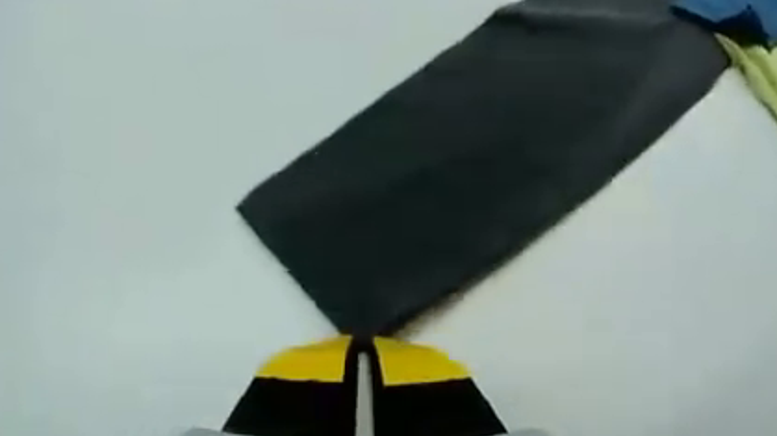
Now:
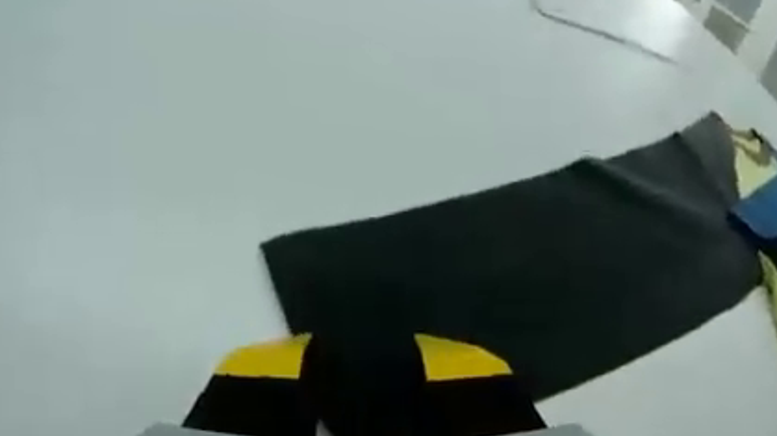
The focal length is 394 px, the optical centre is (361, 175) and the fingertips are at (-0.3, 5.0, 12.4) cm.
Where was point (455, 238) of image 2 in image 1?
[398, 129]
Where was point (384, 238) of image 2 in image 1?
[337, 155]
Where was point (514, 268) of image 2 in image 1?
[462, 135]
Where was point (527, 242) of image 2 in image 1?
[468, 106]
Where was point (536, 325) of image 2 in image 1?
[502, 178]
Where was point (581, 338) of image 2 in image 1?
[552, 175]
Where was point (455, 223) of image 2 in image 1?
[394, 116]
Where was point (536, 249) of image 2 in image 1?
[479, 110]
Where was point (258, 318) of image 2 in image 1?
[262, 279]
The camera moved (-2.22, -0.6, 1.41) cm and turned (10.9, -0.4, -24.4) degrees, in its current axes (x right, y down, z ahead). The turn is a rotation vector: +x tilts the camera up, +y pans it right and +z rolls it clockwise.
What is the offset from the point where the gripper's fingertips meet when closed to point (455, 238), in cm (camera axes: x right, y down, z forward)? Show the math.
Match in image 1: (398, 129)
Lens distortion: small
Corrected for the turn = (398, 129) rotated by (-10.9, 0.4, 24.4) degrees = (401, 222)
Shift in x = 401 - 455 = -54 px
Pixels from centre = 401 - 361 = 40 px
Depth = (focal length · move right - pixels from centre · move ahead) / shift = (394 · (-2.22) - 40 · 1.41) / (-54) = (-874.68 - 56.4) / (-54) = -931.08 / (-54) = 17.2 cm
Right of the camera = (x - centre x) · depth / focal length = (455 - 361) · 17.2 / 394 = 4.1 cm
Down from the camera = (y - centre y) · depth / focal length = (238 - 175) · 17.2 / 394 = 2.8 cm
From the fingertips = (right, down, depth) - fingertips = (4.1, 2.8, 17.2) - (-0.3, 5.0, 12.4) = (4.4, -2.2, 4.8) cm
Between the fingers? no
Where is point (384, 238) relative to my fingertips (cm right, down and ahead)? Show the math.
Match in image 1: (337, 155)
Lens distortion: small
Corrected for the turn = (337, 155) rotated by (-10.9, 0.4, 24.4) degrees = (334, 220)
Shift in x = 334 - 384 = -50 px
Pixels from centre = 334 - 361 = -27 px
Depth = (focal length · move right - pixels from centre · move ahead) / shift = (394 · (-2.22) - (-27) · 1.41) / (-50) = (-874.68 - (-38.07)) / (-50) = -836.61 / (-50) = 16.7 cm
Right of the camera = (x - centre x) · depth / focal length = (384 - 361) · 16.7 / 394 = 1.0 cm
Down from the camera = (y - centre y) · depth / focal length = (238 - 175) · 16.7 / 394 = 2.7 cm
From the fingertips = (right, down, depth) - fingertips = (1.0, 2.7, 16.7) - (-0.3, 5.0, 12.4) = (1.3, -2.3, 4.3) cm
Between the fingers? no
